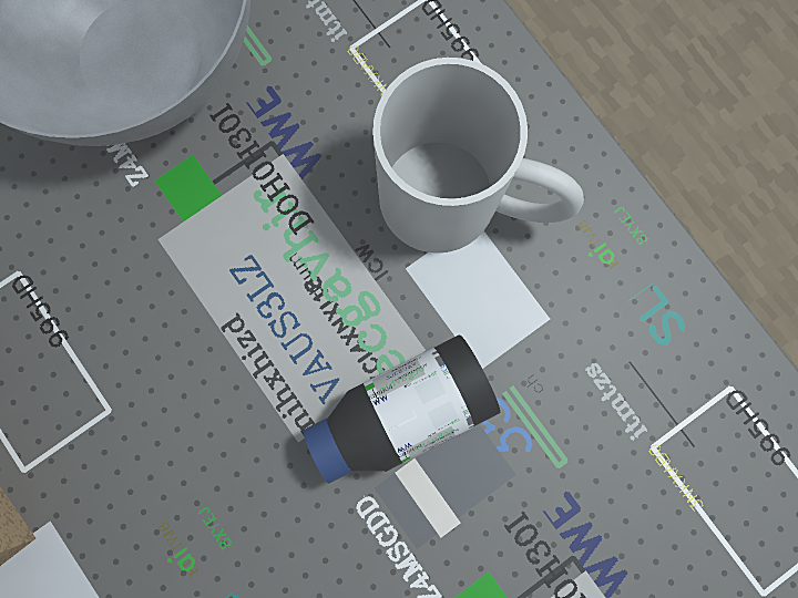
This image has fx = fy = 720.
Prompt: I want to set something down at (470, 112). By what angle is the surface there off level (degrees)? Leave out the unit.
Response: 90

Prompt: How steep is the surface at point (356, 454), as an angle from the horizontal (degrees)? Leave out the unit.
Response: 37

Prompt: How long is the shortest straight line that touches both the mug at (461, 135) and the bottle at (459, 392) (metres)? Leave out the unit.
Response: 0.048

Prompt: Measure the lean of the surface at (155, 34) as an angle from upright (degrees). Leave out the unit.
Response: 90

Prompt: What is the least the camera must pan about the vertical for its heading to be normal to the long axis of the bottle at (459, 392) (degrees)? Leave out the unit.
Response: 27

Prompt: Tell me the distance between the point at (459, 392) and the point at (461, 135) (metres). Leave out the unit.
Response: 0.139

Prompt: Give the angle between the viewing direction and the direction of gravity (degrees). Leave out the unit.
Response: 8

